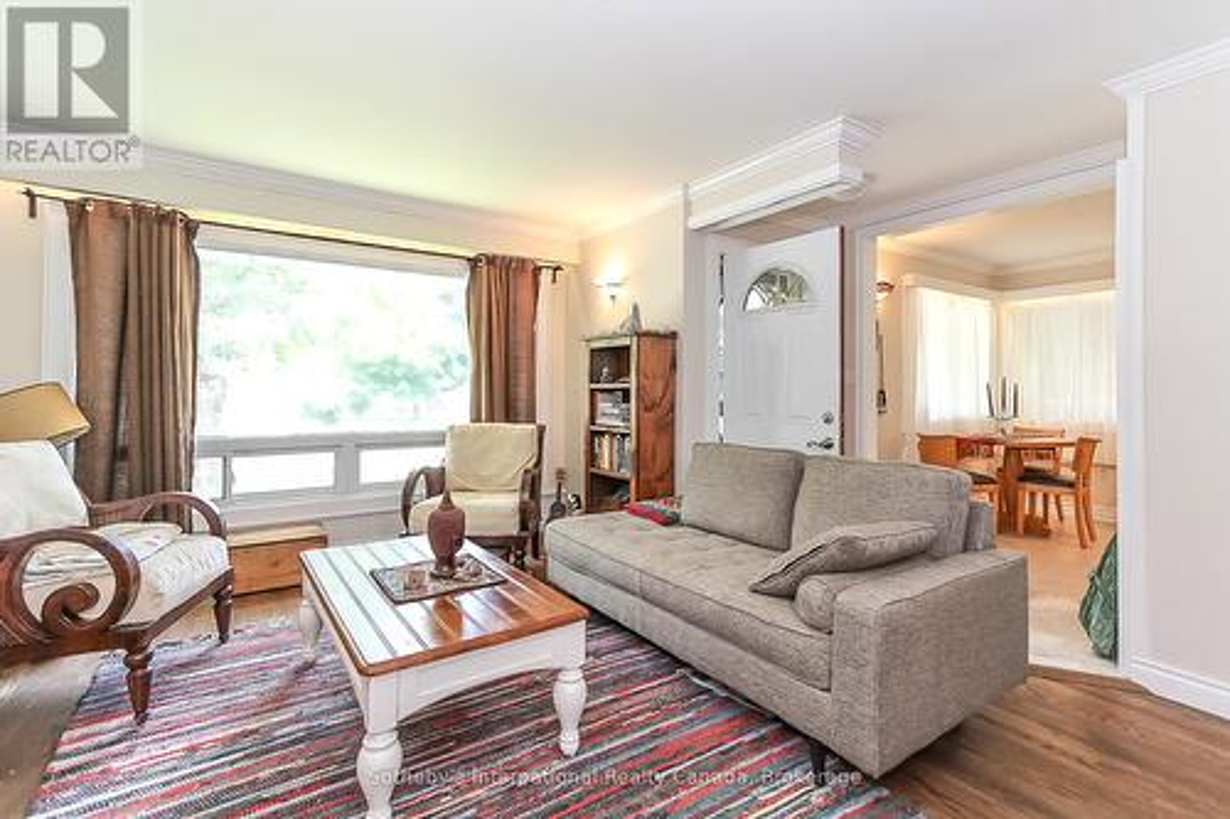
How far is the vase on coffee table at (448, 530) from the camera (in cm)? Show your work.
Edges: (445, 492), (445, 577)
Physical size: about 32.1 cm
Size in the image = 577 - 492 = 85 px
Focal length: about 580 px
Depth = focal length * physical size / size in the image = 580 * 32.1 / 85 = 219.0 cm
